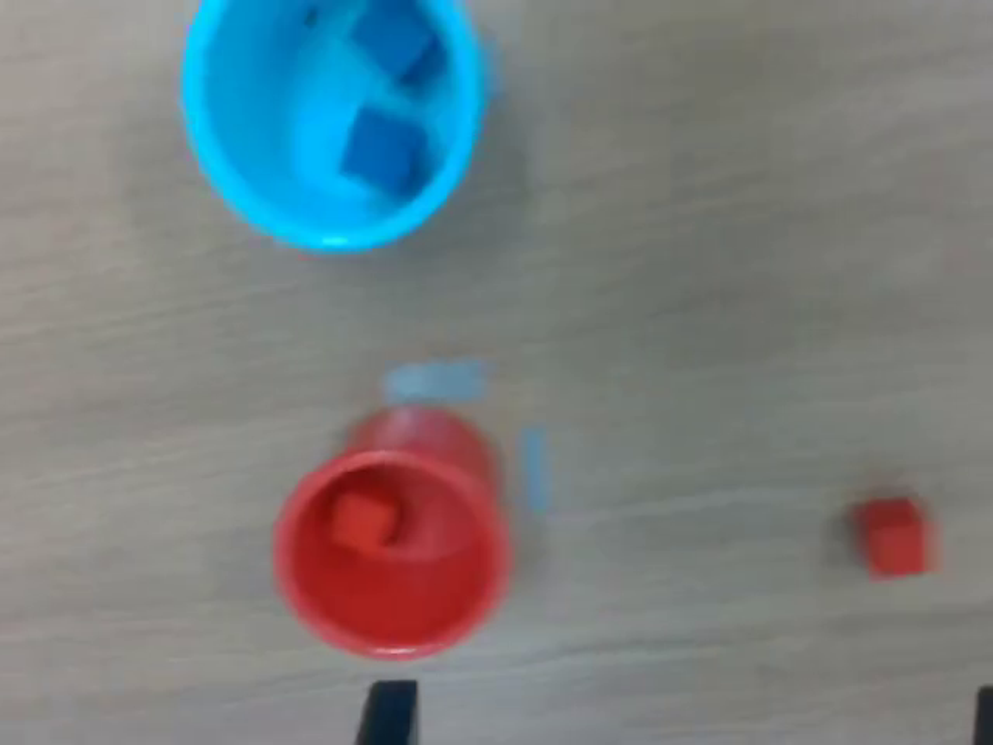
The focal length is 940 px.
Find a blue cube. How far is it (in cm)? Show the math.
Position in the image: (384, 151)
Endpoints: (349, 140), (421, 164)
Size in the image = sqrt((421 - 349)^2 + (164 - 140)^2) = 76 px
Physical size ≈ 3.0 cm
Depth = focal length * physical size / size in the image = 940 * 3.0 / 76 = 37.1 cm
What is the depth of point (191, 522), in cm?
45.9
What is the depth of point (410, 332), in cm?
42.1
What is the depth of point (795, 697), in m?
0.48
